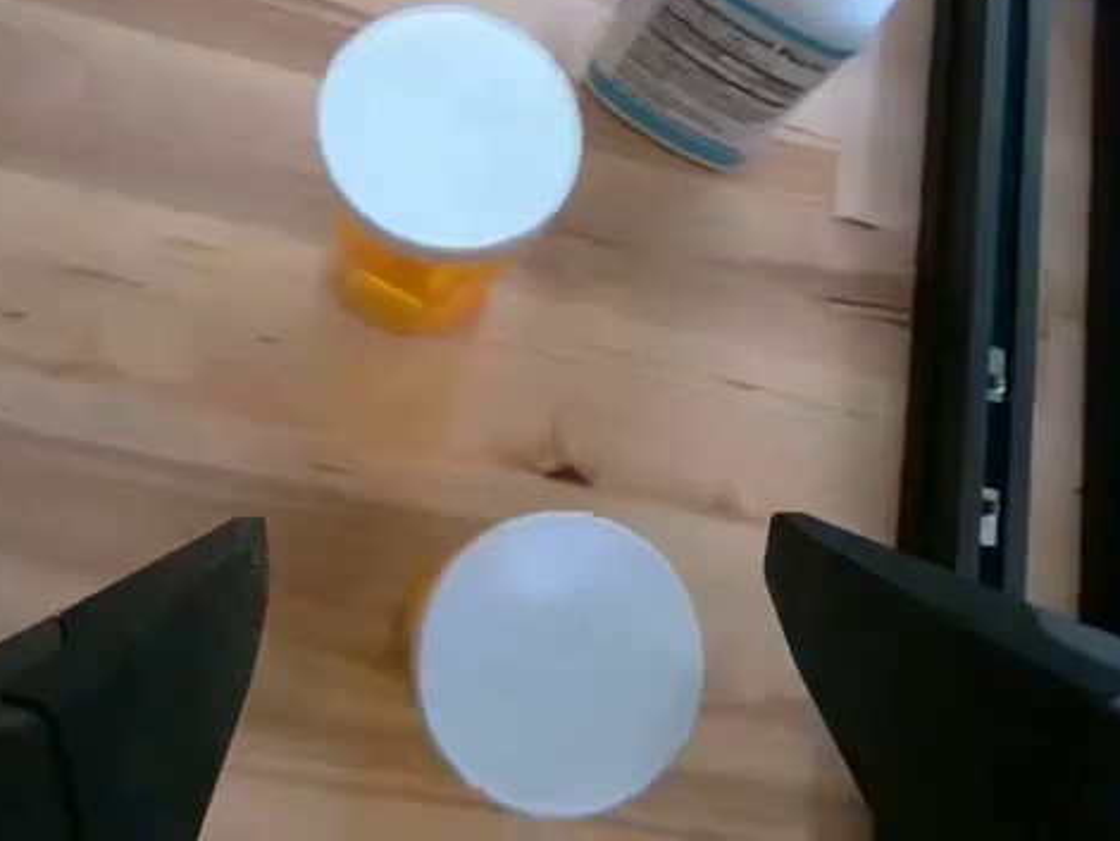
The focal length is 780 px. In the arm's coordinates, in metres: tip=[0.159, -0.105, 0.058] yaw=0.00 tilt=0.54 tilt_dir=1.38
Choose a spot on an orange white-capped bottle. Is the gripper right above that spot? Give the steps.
Orange white-capped bottle: at (556, 661)
Going straight down, the gripper lands at: (517, 544)
Gap right in the image ≈ 0.006 m
Gap up in the image ≈ -0.018 m
Image right, in the arm's axes = (cos(yaw), sin(yaw)) = (cos(0.00), sin(0.00)) = (1.000, 0.000)
Image up, in the arm's axes = (-sin(yaw), cos(yaw)) = (0.000, 1.000)
Move = gap right × image right + gap up × image up = 0.006 × (1.000, 0.000) + (-0.018) × (0.000, 1.000) = (0.006, -0.018) m
Goal = tip + move = (0.159, -0.105) + (0.006, -0.018) = (0.165, -0.123) m
Distance to move = √(0.006² + (-0.018)²) = 0.019 m
Lined up (within 0.02 m)? 0.019 < 0.02, so yes
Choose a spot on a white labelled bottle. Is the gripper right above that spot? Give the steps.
White labelled bottle: at (735, 55)
Going straight down, the gripper lands at: (517, 544)
Gap right in the image ≈ 0.054 m
Gap up in the image ≈ 0.104 m
Image right, in the arm's axes = (cos(yaw), sin(yaw)) = (cos(0.00), sin(0.00)) = (1.000, 0.000)
Image up, in the arm's axes = (-sin(yaw), cos(yaw)) = (0.000, 1.000)
Move = gap right × image right + gap up × image up = 0.054 × (1.000, 0.000) + 0.104 × (0.000, 1.000) = (0.054, 0.104) m
Goal = tip + move = (0.159, -0.105) + (0.054, 0.104) = (0.213, -0.001) m
Distance to move = √(0.054² + 0.104²) = 0.117 m
Lined up (within 0.02 m)? 0.117 ≥ 0.02, so no
